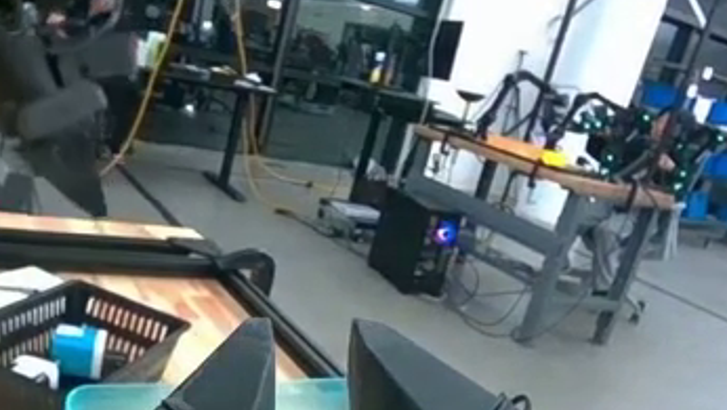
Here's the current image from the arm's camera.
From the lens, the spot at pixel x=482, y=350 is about 10 feet away.
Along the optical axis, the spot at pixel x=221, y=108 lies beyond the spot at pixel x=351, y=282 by 5 feet.
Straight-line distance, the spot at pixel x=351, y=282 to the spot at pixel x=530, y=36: 10 feet.
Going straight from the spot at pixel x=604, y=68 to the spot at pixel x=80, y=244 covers 16 feet.
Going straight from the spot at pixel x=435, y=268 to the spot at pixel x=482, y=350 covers 2 feet.
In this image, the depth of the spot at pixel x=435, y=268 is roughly 12 feet.
